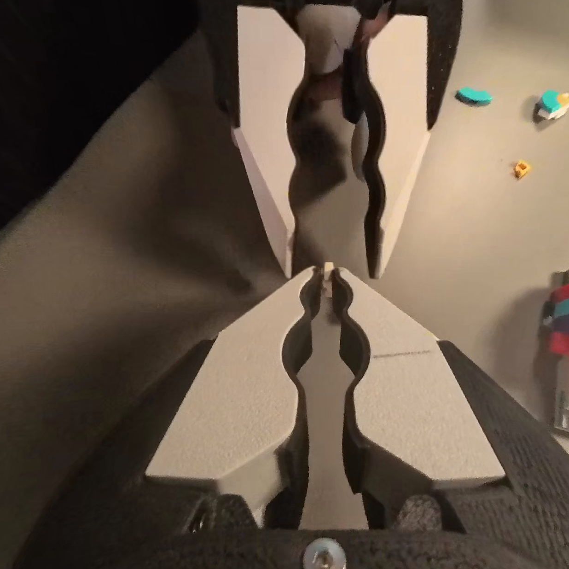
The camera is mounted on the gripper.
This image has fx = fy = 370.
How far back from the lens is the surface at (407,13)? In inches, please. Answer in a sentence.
The camera sees the surface at (407,13) at a depth of 5.6 inches.
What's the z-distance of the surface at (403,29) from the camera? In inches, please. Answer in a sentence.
Looking through the camera, the surface at (403,29) is about 5.6 inches away.
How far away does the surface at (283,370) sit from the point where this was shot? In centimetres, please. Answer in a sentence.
The surface at (283,370) is at a depth of 8.6 centimetres.
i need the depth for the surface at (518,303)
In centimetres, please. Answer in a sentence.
Looking through the camera, the surface at (518,303) is about 17.3 centimetres away.
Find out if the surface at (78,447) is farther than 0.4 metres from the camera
No
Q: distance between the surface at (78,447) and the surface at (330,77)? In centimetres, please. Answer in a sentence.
A string stretched from the surface at (78,447) to the surface at (330,77) would measure 20.9 centimetres.
